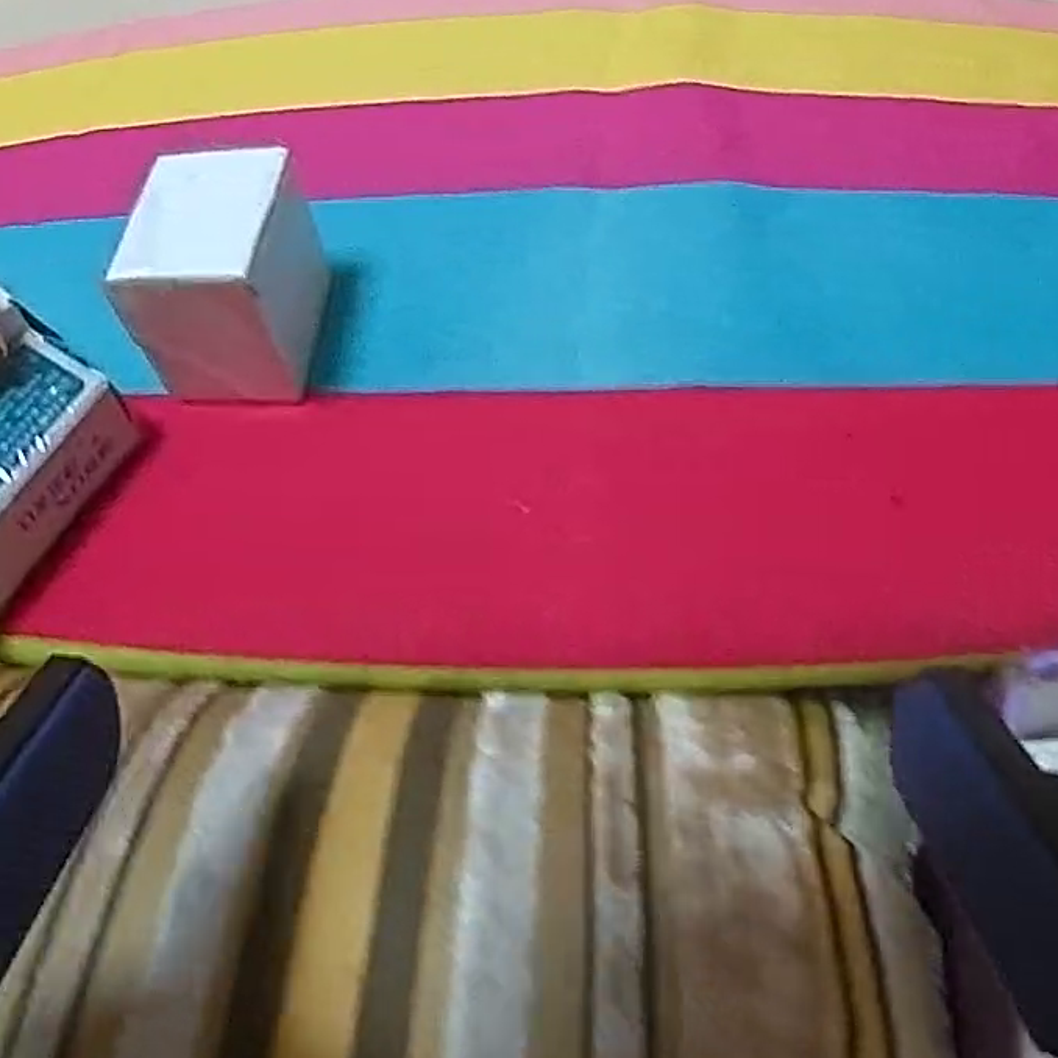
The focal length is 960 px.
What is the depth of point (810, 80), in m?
0.287
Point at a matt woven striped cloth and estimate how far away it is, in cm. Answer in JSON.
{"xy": [570, 72], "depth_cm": 29.7}
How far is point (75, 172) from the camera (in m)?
0.297
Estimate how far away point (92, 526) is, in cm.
21.7
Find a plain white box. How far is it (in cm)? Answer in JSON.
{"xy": [220, 273], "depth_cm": 19.5}
